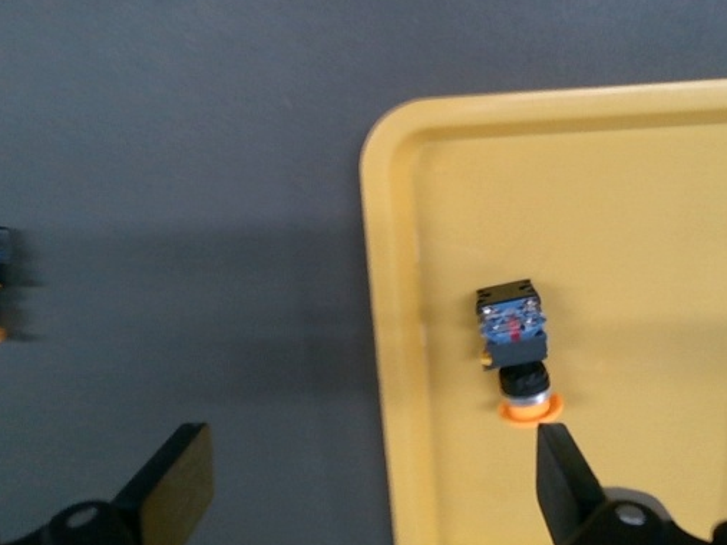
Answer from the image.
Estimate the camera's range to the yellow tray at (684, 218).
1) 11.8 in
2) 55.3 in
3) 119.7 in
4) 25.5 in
1)
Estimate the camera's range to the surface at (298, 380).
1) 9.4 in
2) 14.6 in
2)
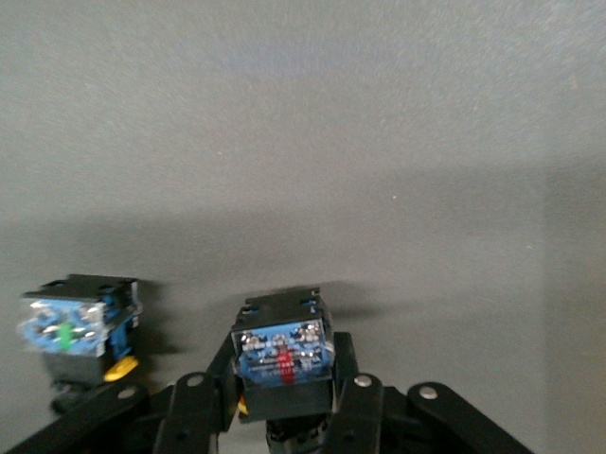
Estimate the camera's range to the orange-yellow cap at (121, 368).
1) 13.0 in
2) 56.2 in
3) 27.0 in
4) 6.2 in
4)
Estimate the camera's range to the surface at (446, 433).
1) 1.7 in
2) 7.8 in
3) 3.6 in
3)
